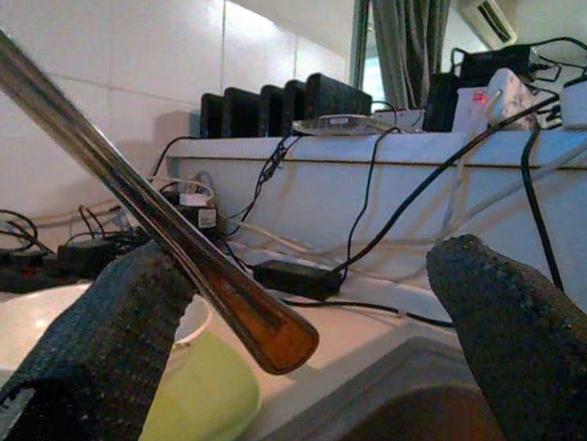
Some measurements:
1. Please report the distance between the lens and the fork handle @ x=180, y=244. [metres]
approx. 0.084 m
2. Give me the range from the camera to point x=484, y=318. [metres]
approx. 0.079 m
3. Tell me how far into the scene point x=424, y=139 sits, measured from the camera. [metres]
approx. 0.454 m
